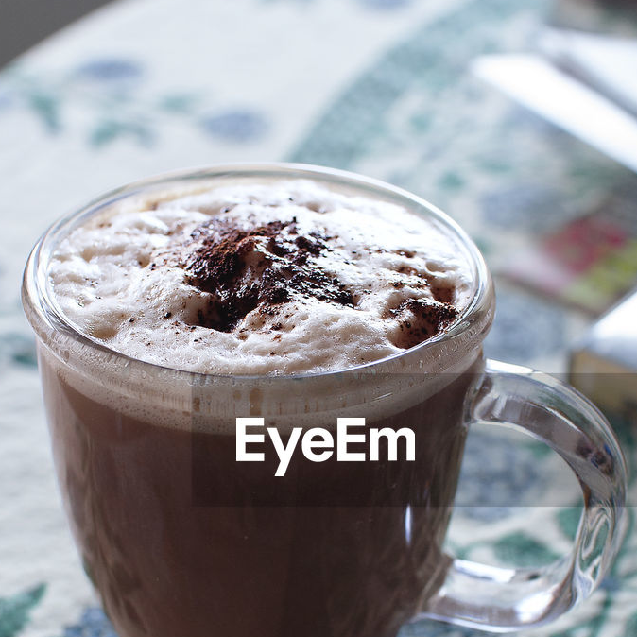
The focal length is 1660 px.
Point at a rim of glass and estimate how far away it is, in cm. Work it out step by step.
Position in the image: (247, 170)
Endpoints: (25, 267), (479, 253)
Span in pixels = sqrt((479 - 25)^2 + (267 - 253)^2) = 454 px
Real span ≈ 9.2 cm
Distance from the camera = focal length * real span / span in pixels = 1660 * 9.2 / 454 = 33.6 cm
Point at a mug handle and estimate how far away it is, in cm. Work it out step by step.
Position in the image: (594, 526)
Endpoints: (514, 628), (568, 387)
Span in pixels = sqrt((568 - 514)^2 + (628 - 387)^2) = 247 px
Real span ≈ 4.9 cm
Distance from the camera = focal length * real span / span in pixels = 1660 * 4.9 / 247 = 32.9 cm
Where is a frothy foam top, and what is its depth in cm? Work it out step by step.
Position in the image: (259, 278)
Endpoints: (52, 278), (473, 281)
Span in pixels = sqrt((473 - 52)^2 + (281 - 278)^2) = 421 px
Real span ≈ 8.1 cm
Distance from the camera = focal length * real span / span in pixels = 1660 * 8.1 / 421 = 31.9 cm
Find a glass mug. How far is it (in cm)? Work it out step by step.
Position in the image: (314, 528)
Endpoints: (57, 470), (618, 518)
Span in pixels = sqrt((618 - 57)^2 + (518 - 470)^2) = 563 px
Real span ≈ 10.9 cm
Distance from the camera = focal length * real span / span in pixels = 1660 * 10.9 / 563 = 32.1 cm
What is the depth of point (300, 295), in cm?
31.1
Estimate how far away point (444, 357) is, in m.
0.304
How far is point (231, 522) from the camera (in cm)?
30.8
